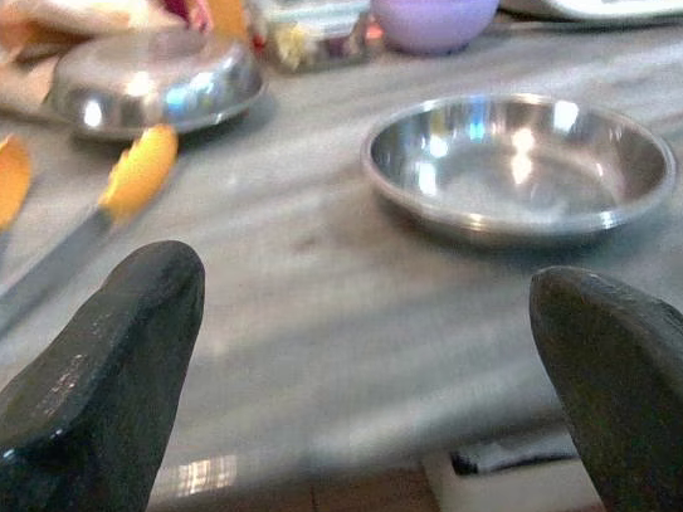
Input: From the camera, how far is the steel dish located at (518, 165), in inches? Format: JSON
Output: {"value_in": 11.5}
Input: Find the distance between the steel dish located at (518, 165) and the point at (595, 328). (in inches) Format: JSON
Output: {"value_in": 9.1}
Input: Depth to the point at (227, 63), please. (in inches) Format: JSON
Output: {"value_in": 15.3}
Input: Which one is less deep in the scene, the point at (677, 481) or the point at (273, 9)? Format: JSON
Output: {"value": "point at (677, 481)"}
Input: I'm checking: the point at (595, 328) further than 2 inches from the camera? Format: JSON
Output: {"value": true}
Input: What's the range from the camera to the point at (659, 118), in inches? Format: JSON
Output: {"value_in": 13.7}
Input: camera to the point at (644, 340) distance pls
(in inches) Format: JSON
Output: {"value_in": 2.8}
